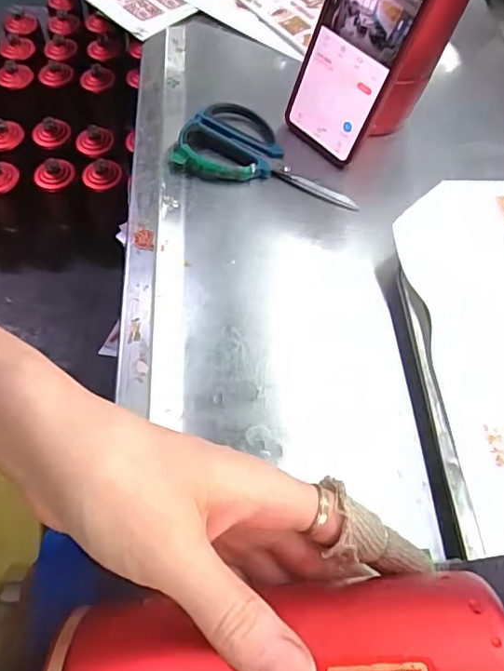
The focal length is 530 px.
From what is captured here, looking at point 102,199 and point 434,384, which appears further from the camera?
point 102,199

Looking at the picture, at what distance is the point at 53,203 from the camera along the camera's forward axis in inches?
40.61

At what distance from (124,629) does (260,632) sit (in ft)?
0.21

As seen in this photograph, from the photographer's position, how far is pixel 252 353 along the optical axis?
380 mm

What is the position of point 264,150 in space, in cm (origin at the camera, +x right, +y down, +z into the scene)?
(1.1, -16.6, 46.0)

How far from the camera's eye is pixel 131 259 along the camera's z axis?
0.40m

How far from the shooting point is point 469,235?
0.41 metres

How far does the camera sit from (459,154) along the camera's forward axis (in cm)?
50.8

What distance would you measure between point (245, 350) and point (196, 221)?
0.12 meters

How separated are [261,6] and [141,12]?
0.452 ft

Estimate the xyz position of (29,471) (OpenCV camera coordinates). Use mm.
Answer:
(-85, 51, 203)

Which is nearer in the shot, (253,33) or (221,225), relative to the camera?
(221,225)

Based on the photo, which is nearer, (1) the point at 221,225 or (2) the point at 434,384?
(2) the point at 434,384

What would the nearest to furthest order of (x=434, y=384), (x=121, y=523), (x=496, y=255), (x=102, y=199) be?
(x=121, y=523) → (x=434, y=384) → (x=496, y=255) → (x=102, y=199)

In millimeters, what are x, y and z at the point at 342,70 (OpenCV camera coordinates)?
(75, -222, 426)

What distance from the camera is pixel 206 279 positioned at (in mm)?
403

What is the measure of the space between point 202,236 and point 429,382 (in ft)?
0.66

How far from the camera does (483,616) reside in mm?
202

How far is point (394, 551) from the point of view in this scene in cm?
23.2

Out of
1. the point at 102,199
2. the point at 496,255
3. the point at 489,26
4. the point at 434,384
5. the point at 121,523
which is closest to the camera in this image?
the point at 121,523

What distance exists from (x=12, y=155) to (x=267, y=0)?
65.8 cm

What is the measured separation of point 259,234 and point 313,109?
13.6cm

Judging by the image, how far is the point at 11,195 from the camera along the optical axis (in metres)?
1.02
